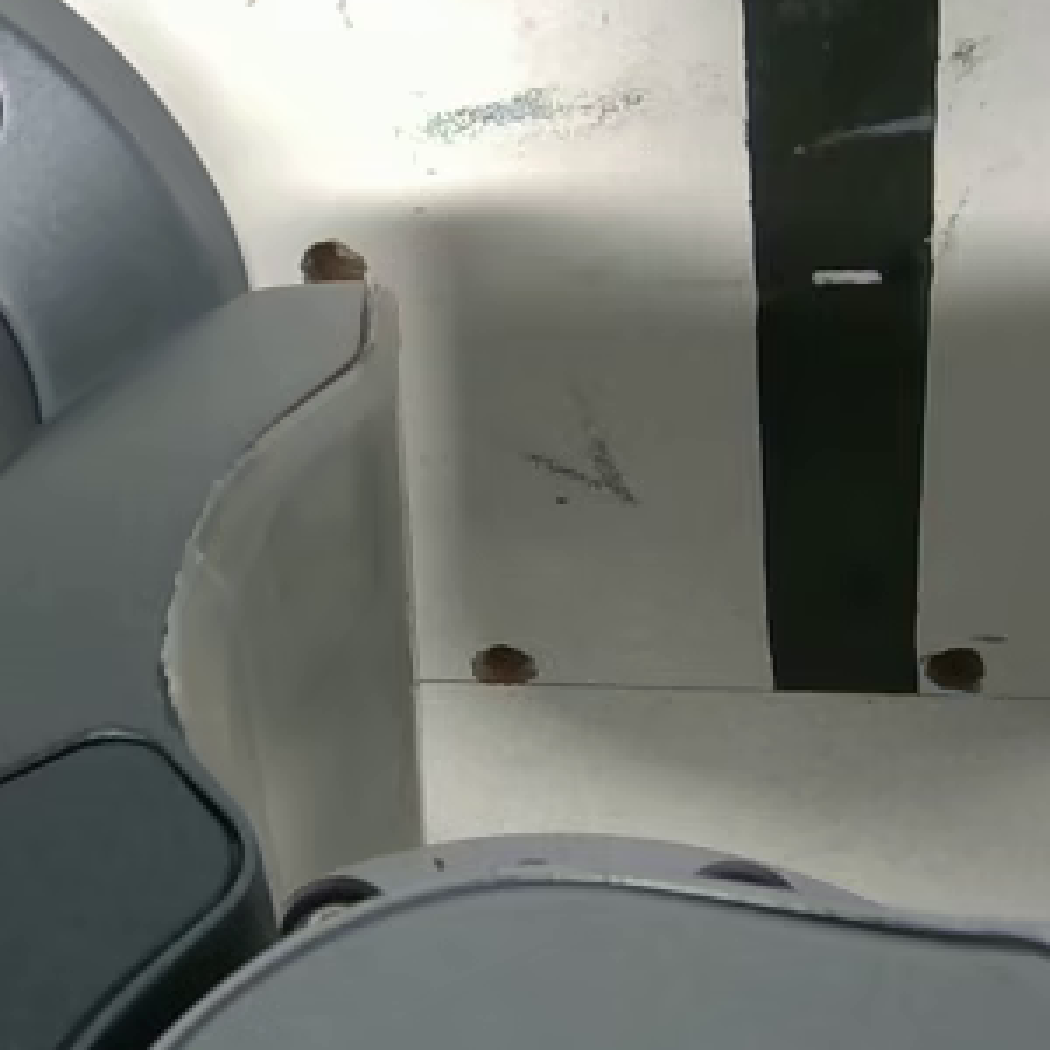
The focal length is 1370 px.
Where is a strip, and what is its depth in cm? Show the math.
Location: (838, 113)
Edge pixels: (747, 140), (936, 140)
Size in pixels = 936 - 747 = 189 px
Real size ≈ 2.0 cm
Depth = focal length * real size / size in pixels = 1370 * 2.0 / 189 = 14.5 cm
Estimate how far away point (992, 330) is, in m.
0.16
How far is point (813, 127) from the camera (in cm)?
15.3
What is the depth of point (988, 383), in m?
0.17
